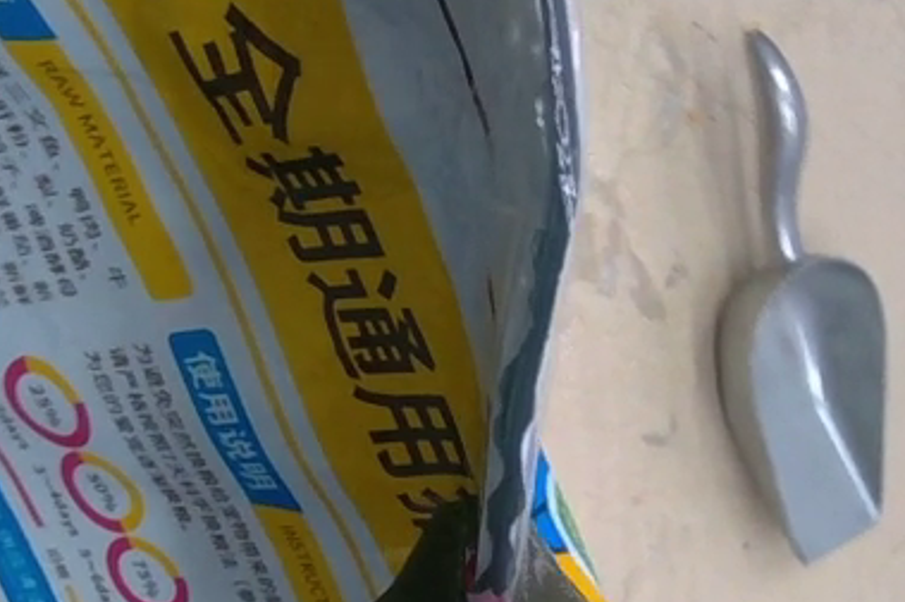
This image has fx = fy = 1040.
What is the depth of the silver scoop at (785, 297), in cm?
47.7
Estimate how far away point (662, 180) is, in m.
0.441
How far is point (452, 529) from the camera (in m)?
0.131
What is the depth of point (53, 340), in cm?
15.6
